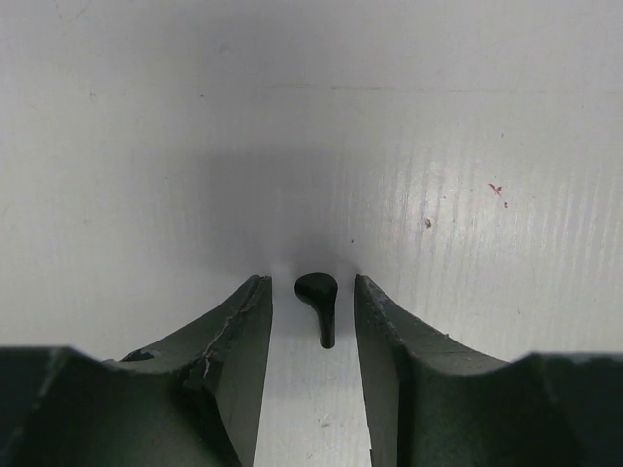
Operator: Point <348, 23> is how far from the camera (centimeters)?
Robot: 13.2 cm.
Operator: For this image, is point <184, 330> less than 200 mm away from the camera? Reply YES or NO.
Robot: YES.
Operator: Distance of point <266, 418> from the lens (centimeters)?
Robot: 16.7 cm.
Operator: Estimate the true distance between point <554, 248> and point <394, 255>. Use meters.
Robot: 0.062 m.
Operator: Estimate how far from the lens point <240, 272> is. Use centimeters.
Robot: 15.3 cm.
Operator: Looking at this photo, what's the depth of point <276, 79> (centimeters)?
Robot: 13.7 cm.
